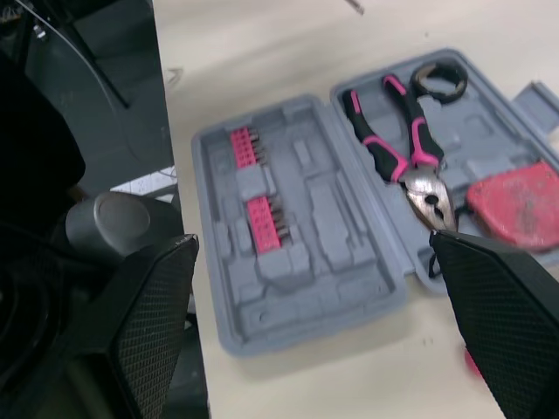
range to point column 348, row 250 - 23.0 centimeters
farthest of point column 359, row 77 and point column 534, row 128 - point column 359, row 77
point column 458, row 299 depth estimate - 8.8 centimeters
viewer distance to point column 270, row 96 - 33.8 centimeters
